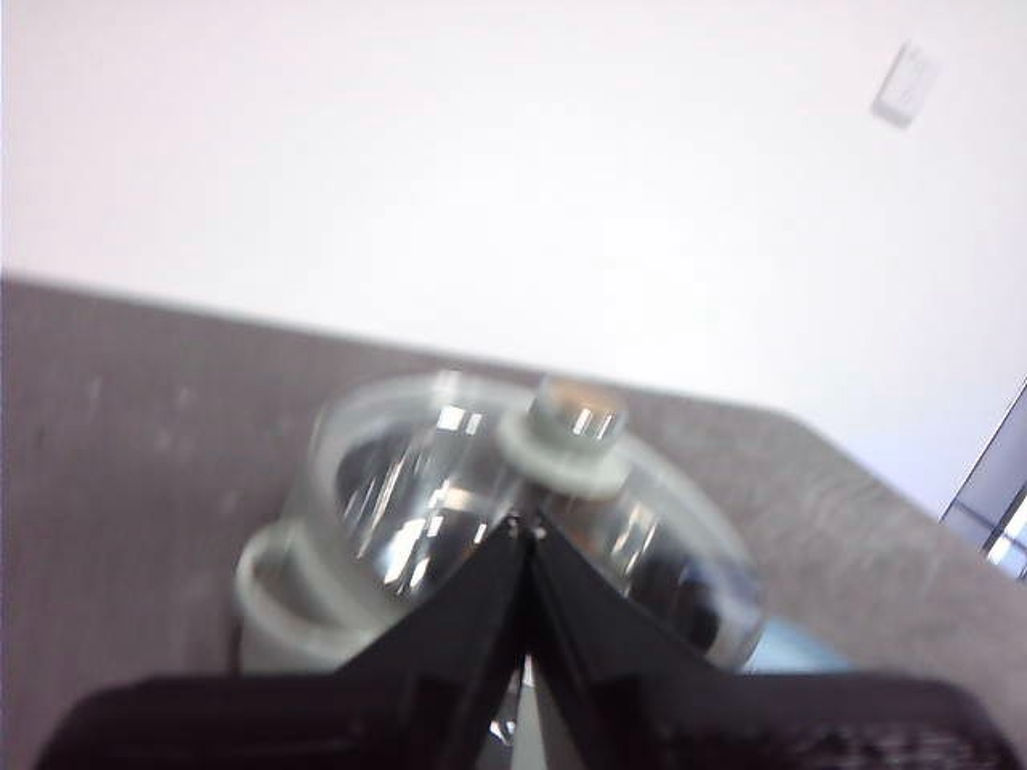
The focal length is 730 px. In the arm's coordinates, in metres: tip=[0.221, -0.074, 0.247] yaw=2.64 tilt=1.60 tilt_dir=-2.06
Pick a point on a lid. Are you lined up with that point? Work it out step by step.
Lid: at (419, 461)
Going straight down, the gripper lands: below the image
Gap right in the image ≈ -0.020 m
Gap up in the image ≈ 0.247 m
Image right, in the arm's axes = (cos(yaw), sin(yaw)) = (cos(2.64), sin(2.64)) = (-0.877, 0.481)
Image up, in the arm's axes = (-sin(yaw), cos(yaw)) = (-0.481, -0.877)
Move = gap right × image right + gap up × image up = -0.020 × (-0.877, 0.481) + 0.247 × (-0.481, -0.877) = (-0.101, -0.226) m
Goal = tip + move = (0.221, -0.074) + (-0.101, -0.226) = (0.120, -0.300) m
Length of the move = √((-0.101)² + (-0.226)²) = 0.248 m
Lined up (within 0.02 m)? 0.248 ≥ 0.02, so no
